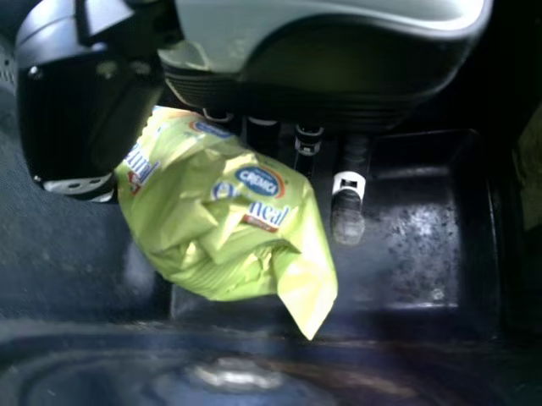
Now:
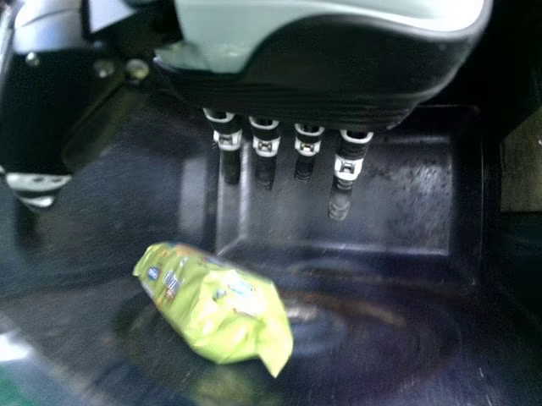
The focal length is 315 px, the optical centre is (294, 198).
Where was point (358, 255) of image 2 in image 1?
[345, 316]
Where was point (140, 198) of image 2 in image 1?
[78, 229]
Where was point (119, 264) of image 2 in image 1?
[42, 301]
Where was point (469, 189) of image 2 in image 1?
[476, 224]
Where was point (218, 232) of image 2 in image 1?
[173, 288]
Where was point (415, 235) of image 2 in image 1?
[415, 287]
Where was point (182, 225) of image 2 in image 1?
[130, 273]
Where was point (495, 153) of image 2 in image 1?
[506, 168]
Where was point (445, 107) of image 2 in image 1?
[439, 133]
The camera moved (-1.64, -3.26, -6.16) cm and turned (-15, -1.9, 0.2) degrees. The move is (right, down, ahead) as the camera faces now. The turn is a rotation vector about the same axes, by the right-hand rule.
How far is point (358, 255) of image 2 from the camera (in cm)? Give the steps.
In image 1: (345, 316)
Lens distortion: too large to triangulate
Depth by eye ≈ 34.6 cm
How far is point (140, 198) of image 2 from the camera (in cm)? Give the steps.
In image 1: (78, 229)
Lens distortion: too large to triangulate
Depth by eye ≈ 28.6 cm
